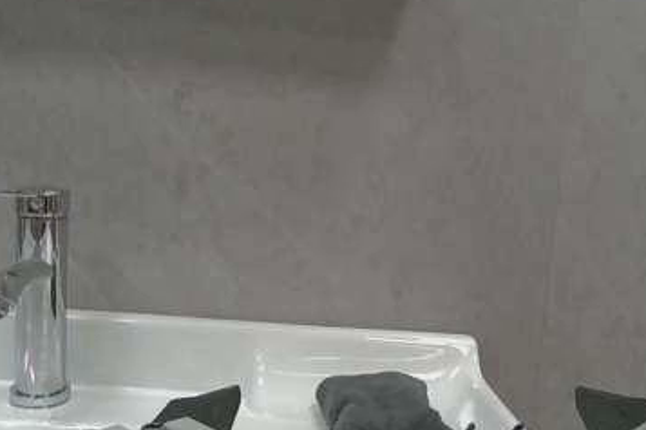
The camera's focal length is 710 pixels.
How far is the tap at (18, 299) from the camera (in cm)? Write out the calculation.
Physical size ≈ 19.1 cm
Edge pixels: (17, 190), (19, 405)
Size in pixels = √((19 - 17)² + (405 - 190)²) = 215 px
Distance = focal length · physical size / size in pixels = 710 · 19.1 / 215 = 63.1 cm
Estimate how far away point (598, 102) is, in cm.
73.6
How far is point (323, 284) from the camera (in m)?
0.72
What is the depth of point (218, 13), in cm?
68.5
